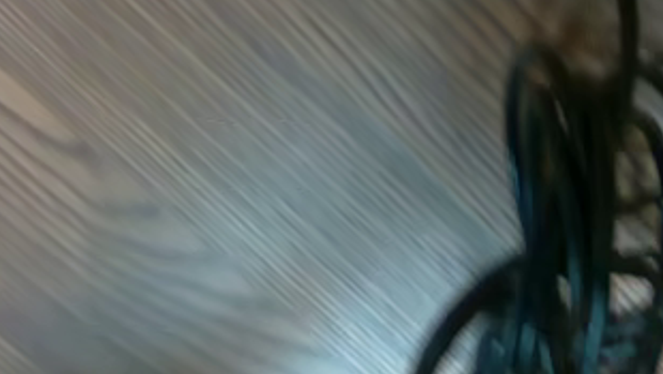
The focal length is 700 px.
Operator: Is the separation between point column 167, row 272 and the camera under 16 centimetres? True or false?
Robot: false
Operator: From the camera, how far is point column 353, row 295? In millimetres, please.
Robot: around 287 millimetres
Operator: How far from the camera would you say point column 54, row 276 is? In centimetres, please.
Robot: around 34.4 centimetres
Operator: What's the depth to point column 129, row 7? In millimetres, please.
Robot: around 284 millimetres
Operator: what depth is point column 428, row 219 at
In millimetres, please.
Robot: around 264 millimetres
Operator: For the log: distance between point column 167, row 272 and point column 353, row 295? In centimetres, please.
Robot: around 8.6 centimetres
